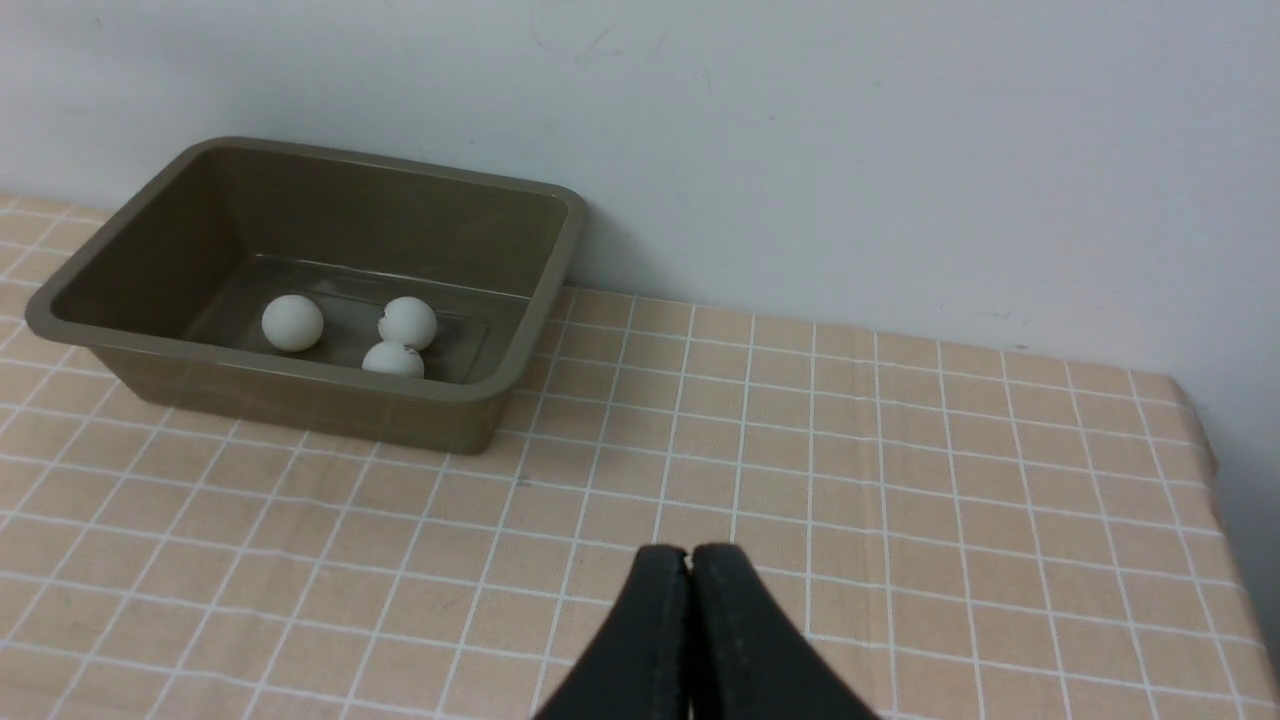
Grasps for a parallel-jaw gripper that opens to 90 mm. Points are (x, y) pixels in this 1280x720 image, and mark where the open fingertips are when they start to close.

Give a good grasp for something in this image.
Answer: [[289, 375], [331, 311]]

